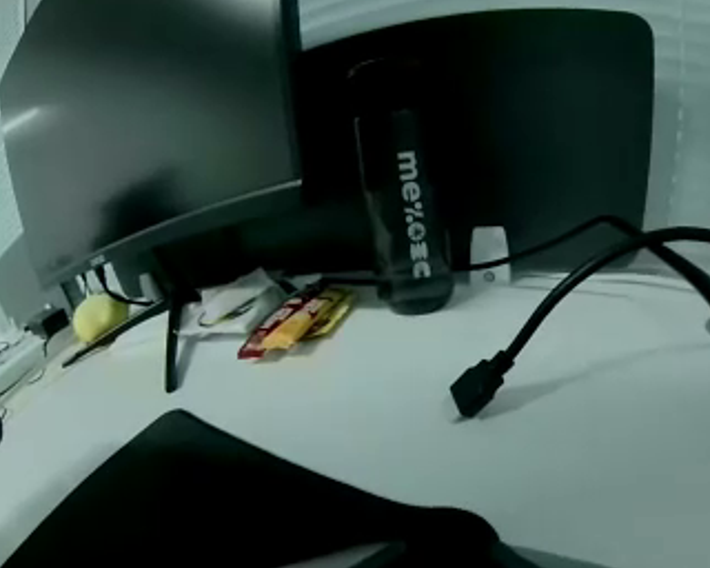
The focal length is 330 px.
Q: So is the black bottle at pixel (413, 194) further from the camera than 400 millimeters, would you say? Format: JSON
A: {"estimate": false}
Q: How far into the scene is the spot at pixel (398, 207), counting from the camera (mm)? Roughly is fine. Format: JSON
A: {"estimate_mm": 267}
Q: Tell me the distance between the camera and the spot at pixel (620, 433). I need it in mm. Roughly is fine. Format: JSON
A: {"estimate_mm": 117}
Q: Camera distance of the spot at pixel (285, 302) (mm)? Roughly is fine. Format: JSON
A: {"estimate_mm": 350}
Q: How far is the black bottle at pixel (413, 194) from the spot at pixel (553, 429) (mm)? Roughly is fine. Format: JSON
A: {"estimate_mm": 195}
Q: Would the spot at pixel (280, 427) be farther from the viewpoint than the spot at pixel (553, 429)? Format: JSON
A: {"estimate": true}
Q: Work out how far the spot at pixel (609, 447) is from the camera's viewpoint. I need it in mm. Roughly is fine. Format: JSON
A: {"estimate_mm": 113}
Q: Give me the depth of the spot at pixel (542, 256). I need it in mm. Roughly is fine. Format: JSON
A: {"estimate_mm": 302}
